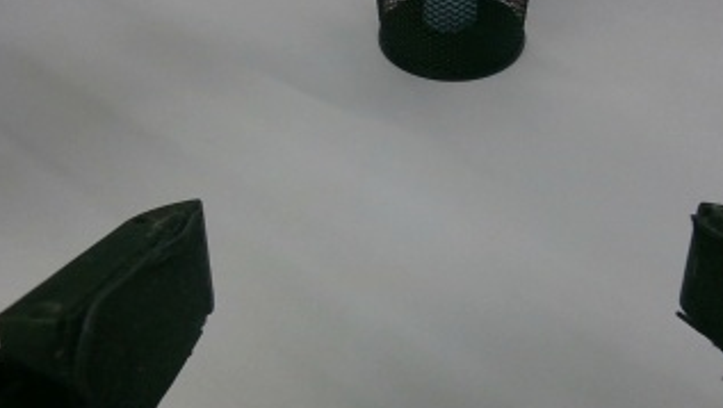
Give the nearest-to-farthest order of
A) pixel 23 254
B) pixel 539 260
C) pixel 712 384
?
pixel 712 384
pixel 539 260
pixel 23 254

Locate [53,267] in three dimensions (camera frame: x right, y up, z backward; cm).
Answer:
(-12.0, -2.5, -20.5)

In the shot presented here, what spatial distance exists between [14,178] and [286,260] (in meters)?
0.141

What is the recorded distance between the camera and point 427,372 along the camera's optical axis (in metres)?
0.164

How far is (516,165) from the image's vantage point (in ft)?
0.704

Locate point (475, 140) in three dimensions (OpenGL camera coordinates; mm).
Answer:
(53, 30, -227)

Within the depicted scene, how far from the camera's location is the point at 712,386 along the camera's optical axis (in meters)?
0.150

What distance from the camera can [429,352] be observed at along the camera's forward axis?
168mm

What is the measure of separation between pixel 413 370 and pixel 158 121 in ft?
0.583

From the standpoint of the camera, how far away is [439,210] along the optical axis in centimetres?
20.4

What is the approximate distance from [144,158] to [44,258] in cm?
5.9

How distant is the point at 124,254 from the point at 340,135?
172 mm

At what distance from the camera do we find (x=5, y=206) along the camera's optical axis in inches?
8.99

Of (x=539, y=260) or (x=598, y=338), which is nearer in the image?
(x=598, y=338)

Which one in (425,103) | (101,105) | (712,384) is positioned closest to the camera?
(712,384)

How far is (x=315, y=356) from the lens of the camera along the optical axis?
17.1 centimetres

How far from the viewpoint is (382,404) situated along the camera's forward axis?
0.521ft

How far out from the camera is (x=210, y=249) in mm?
203

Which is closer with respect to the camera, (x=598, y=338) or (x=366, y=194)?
(x=598, y=338)

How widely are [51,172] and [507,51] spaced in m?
0.229

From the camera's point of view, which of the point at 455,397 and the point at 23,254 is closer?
the point at 455,397

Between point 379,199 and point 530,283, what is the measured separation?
70mm

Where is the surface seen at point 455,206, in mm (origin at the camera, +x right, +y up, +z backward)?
(39, -1, -204)
